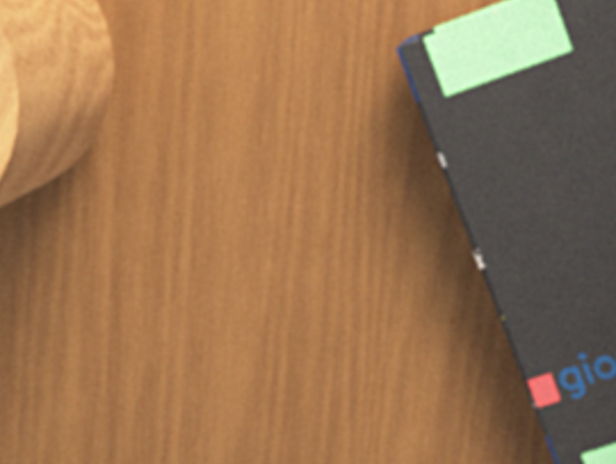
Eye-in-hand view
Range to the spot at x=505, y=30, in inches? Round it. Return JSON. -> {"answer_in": 7}
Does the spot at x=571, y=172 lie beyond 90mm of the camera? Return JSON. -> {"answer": true}
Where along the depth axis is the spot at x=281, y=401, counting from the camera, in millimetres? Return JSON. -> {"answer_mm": 229}
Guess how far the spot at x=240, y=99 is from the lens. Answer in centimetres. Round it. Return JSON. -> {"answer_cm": 21}
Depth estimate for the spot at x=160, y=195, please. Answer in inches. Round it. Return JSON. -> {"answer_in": 9}
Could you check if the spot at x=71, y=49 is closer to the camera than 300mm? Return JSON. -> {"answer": true}
